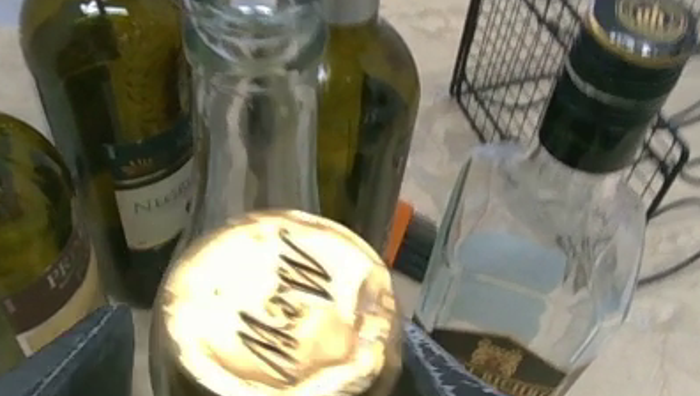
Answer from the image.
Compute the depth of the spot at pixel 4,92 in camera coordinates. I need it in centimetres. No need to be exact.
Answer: 54
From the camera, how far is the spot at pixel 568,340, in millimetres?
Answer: 264
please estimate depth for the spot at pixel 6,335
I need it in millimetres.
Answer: 269
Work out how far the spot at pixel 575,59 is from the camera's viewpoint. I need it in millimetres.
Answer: 211
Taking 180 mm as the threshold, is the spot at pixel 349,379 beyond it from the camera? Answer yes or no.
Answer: no
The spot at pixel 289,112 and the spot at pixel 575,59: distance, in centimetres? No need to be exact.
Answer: 8
